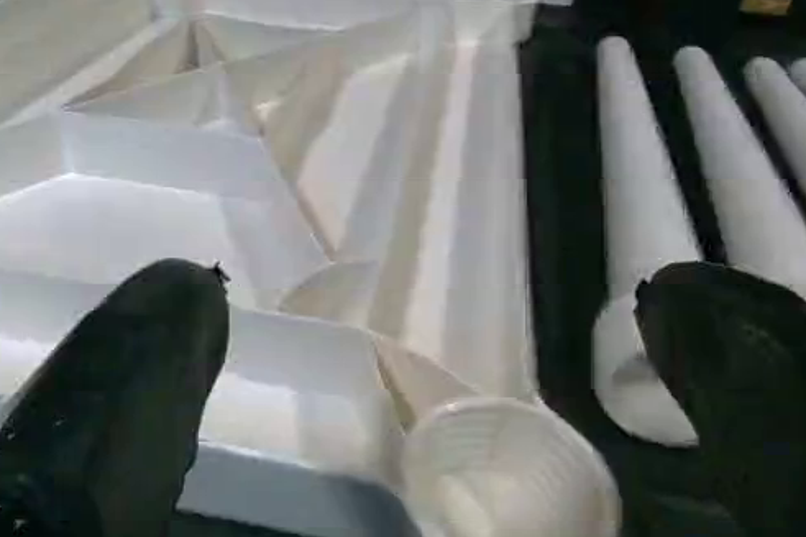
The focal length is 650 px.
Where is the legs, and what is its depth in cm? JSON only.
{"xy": [642, 214], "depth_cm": 30.8}
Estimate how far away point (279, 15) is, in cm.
61.5
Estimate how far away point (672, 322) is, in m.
0.090
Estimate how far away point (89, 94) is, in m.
0.401
